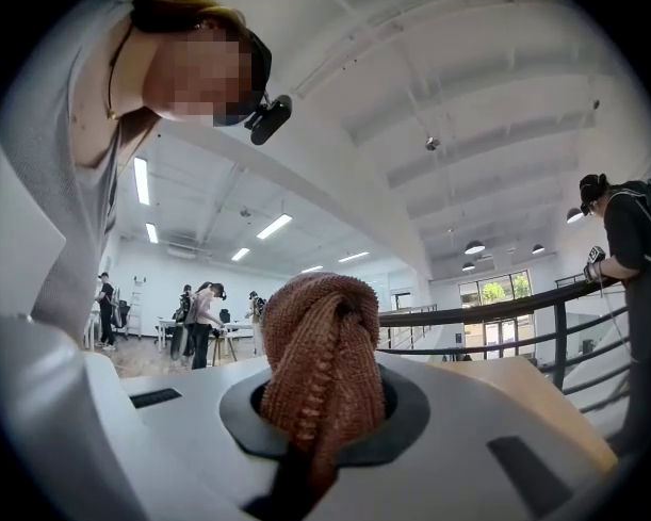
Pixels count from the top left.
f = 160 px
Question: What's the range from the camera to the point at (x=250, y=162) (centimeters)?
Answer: Roughly 117.6 cm from the viewpoint.

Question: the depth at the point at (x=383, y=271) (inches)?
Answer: I'd say 268.9 in.

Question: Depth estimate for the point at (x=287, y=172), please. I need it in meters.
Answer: I'd say 1.328 m.

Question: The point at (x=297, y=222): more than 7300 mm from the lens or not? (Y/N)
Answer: N.

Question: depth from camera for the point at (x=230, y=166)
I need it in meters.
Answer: Depth: 2.669 m.

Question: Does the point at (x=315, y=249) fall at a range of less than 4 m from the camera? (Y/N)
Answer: N.

